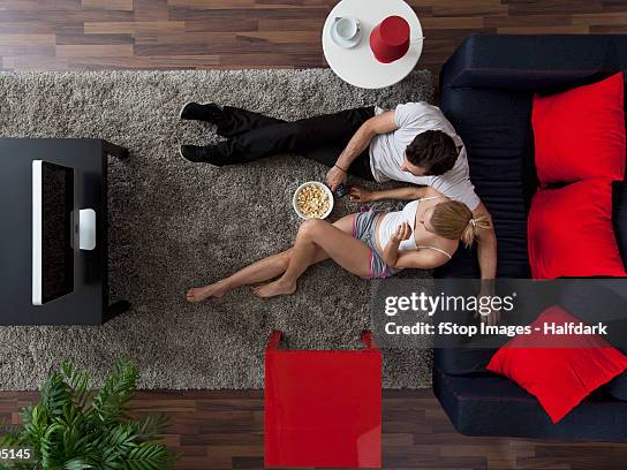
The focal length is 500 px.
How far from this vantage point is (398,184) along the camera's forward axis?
2.74 m

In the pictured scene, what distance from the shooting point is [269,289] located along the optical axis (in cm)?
270

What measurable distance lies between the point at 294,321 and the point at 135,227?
101 centimetres

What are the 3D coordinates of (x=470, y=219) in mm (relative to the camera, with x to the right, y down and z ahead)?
(684, -68, 2198)

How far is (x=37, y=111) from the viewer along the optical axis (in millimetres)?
2719

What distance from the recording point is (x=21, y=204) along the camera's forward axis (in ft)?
7.31

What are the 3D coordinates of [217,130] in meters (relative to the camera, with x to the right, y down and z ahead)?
(-0.51, -0.56, 2.67)

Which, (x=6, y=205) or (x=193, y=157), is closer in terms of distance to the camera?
(x=6, y=205)

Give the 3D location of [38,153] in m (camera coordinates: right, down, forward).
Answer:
(-1.23, -0.36, 2.24)

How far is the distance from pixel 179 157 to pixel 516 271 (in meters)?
1.85

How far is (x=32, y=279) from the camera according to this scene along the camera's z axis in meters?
2.07

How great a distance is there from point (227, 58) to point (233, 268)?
46.3 inches

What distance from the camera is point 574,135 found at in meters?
2.26

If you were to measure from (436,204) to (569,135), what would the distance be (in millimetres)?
681

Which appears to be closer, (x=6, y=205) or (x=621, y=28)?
(x=6, y=205)

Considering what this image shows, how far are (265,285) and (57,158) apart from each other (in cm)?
119

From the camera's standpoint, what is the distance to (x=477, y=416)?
216cm

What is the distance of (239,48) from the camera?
281cm

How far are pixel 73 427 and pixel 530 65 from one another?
2496 millimetres

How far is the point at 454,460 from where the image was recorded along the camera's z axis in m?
2.84

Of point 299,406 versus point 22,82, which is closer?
point 299,406
